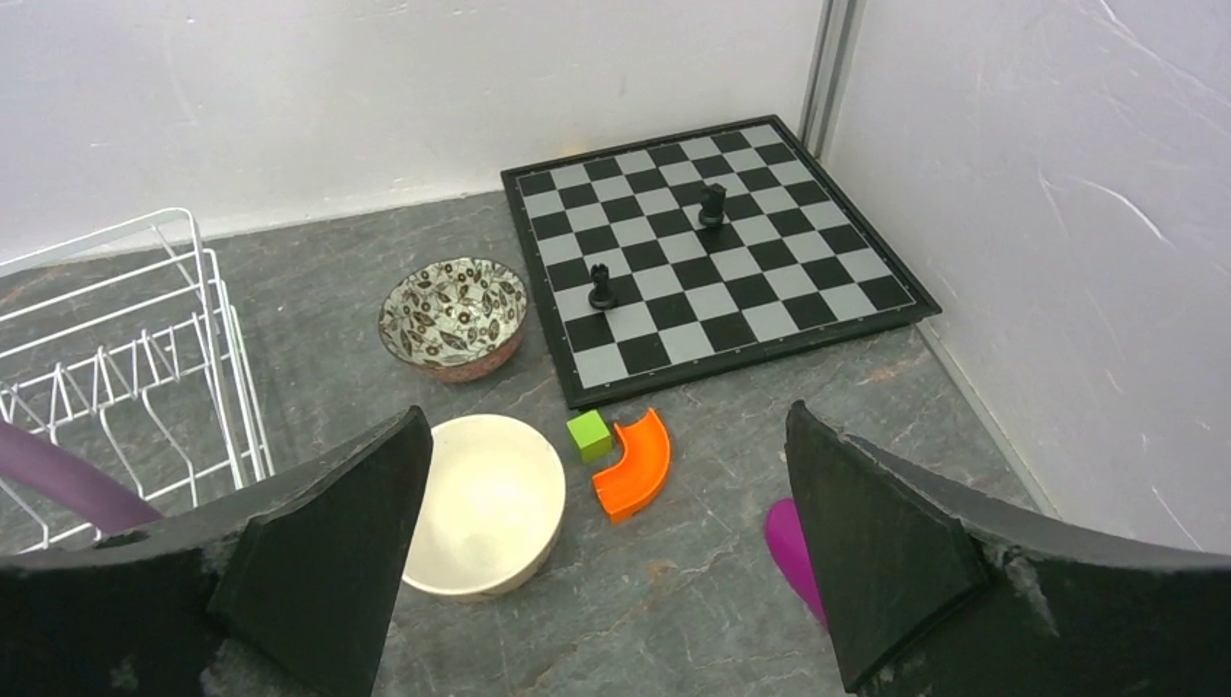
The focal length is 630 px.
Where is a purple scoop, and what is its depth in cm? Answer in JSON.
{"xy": [784, 533], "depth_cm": 40.6}
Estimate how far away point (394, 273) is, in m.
0.599
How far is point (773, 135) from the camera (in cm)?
67.4
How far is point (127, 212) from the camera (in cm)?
64.0
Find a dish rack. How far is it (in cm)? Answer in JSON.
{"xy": [125, 371], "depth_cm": 53.8}
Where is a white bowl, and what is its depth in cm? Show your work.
Location: (494, 497)
Edge pixels: (471, 600), (509, 416)
Span in pixels = sqrt((509 - 471)**2 + (600 - 416)**2) = 188 px
Physical span ~ 11.7 cm
Distance = focal length * physical span / span in pixels = 630 * 11.7 / 188 = 39.2 cm
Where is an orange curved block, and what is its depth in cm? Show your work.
Location: (630, 482)
Edge pixels: (594, 485), (670, 447)
Span in pixels = sqrt((670 - 594)**2 + (485 - 447)**2) = 85 px
Physical span ~ 6.0 cm
Distance = focal length * physical span / span in pixels = 630 * 6.0 / 85 = 44.5 cm
